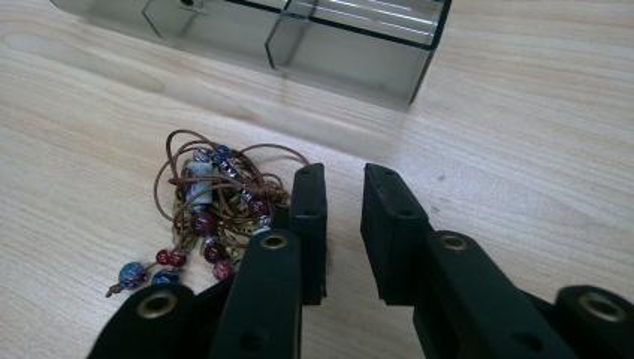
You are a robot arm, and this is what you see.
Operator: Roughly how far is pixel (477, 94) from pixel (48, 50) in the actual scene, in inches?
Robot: 9
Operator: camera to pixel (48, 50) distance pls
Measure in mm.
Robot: 171
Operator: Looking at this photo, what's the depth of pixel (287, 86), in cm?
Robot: 15
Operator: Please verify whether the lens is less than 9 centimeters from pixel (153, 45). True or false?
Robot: false
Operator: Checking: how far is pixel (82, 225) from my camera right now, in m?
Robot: 0.14
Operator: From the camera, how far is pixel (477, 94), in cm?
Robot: 14
